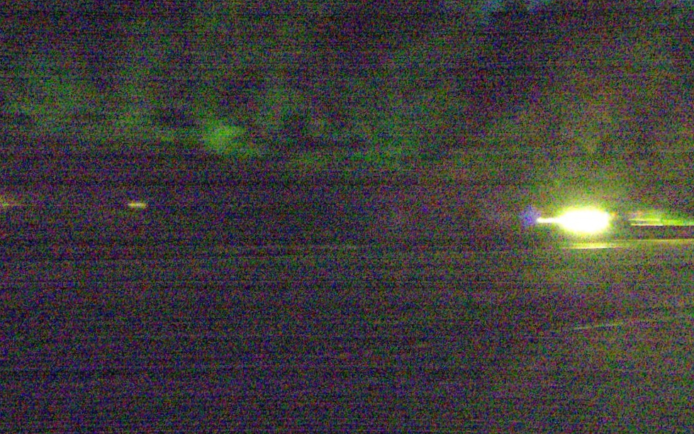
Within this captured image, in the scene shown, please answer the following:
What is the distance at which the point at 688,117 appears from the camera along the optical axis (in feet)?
172

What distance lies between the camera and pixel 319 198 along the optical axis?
8.74 meters

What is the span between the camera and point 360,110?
32853mm

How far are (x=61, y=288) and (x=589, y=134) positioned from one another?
37417 millimetres

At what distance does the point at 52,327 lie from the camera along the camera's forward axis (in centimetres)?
651

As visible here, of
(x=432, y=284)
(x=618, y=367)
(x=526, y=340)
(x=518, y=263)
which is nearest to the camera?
(x=618, y=367)

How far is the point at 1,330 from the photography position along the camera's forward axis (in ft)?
20.4

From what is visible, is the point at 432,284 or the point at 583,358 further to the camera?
the point at 432,284

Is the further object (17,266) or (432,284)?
(432,284)

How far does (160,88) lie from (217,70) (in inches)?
181

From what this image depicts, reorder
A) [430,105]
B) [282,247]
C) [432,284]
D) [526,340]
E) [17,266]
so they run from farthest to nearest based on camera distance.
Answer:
[430,105], [432,284], [282,247], [526,340], [17,266]

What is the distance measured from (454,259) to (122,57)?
23.3 metres

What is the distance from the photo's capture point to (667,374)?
269 inches

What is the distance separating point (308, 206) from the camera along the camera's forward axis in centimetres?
853

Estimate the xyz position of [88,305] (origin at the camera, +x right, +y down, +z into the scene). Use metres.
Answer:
(-2.60, 0.86, 6.87)

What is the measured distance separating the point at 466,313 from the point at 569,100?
32.6m

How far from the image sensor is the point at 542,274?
39.2ft

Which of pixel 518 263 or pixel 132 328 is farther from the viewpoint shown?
pixel 518 263

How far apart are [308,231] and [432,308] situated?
6.80 ft

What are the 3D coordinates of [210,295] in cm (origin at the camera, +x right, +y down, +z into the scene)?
(-151, 83, 764)

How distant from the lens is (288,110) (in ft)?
98.3

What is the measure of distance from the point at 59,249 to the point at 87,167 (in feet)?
3.06

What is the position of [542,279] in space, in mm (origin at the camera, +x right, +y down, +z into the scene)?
(3169, 970, 11661)
